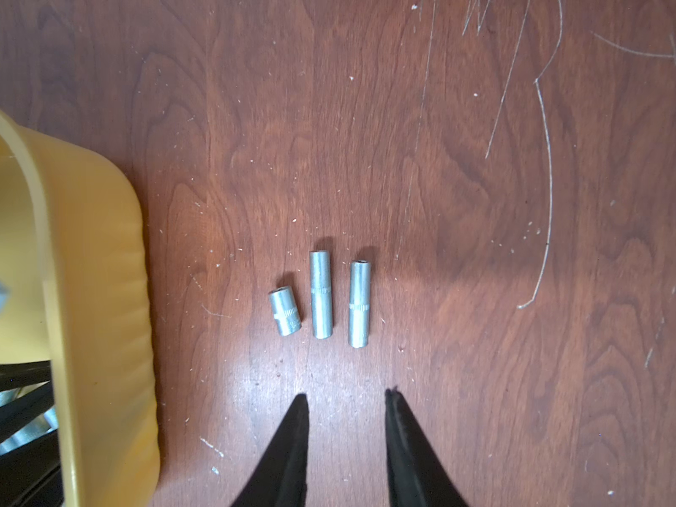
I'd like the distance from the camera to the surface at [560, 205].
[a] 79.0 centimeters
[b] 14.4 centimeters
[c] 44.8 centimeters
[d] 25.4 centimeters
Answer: [b]
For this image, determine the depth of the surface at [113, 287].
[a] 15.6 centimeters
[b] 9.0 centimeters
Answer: [a]
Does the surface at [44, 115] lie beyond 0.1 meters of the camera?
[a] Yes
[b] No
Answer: [a]
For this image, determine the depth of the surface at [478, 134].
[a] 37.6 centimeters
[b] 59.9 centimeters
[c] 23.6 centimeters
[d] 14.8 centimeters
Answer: [d]
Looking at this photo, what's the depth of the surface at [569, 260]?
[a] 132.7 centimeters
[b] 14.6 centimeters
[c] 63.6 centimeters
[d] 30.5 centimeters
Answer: [b]
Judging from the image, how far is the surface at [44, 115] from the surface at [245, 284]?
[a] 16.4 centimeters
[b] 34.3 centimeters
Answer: [a]
